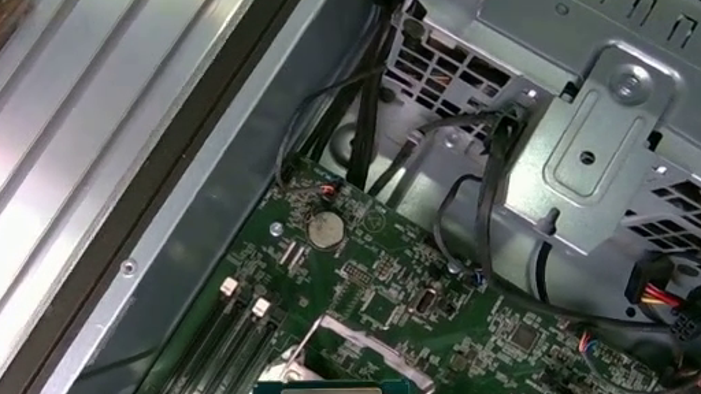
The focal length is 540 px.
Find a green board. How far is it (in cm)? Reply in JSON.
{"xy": [505, 368], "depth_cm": 29.3}
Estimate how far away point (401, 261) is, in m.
0.302
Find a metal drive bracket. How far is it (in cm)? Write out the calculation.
Position in the image: (582, 163)
Edge pixels: (542, 231), (644, 57)
Span in the image = √((644 - 542)² + (231 - 57)²) = 202 px
True span ≈ 8.7 cm
Depth = focal length × true span / span in the image = 540 × 8.7 / 202 = 23.3 cm
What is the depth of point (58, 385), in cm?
15.3
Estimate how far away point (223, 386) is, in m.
0.296
